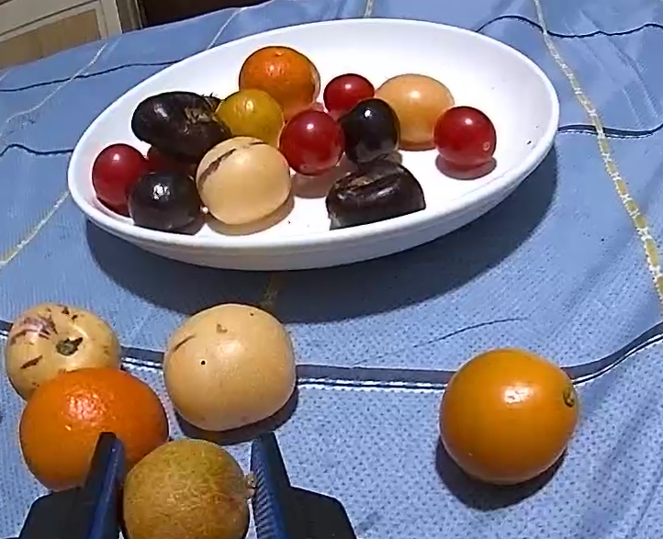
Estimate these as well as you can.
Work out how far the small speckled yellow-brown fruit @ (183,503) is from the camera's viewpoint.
~4in

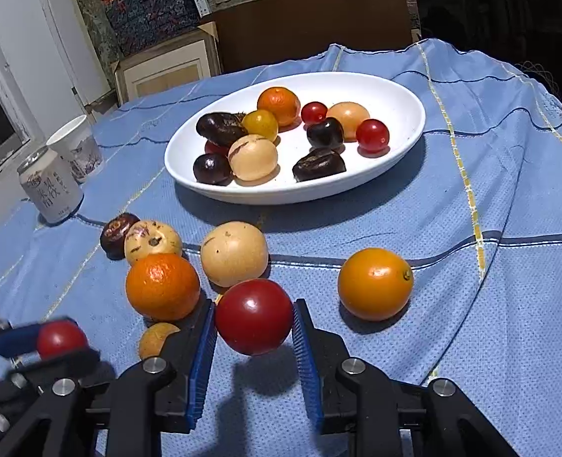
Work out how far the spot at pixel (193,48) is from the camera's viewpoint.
~46in

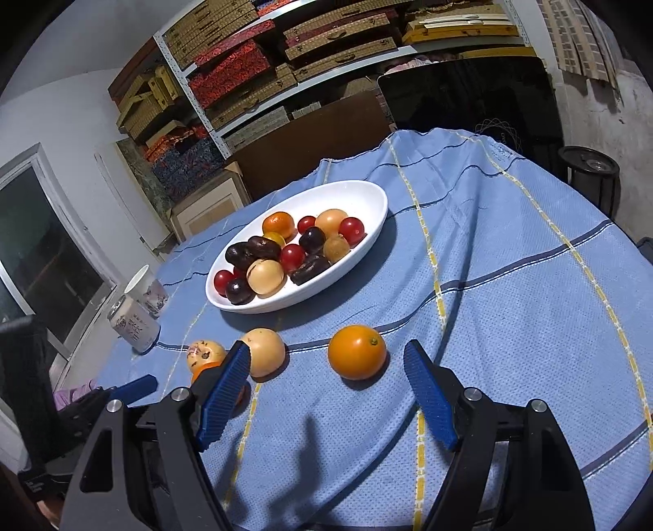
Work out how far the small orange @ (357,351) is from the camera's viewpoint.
~6in

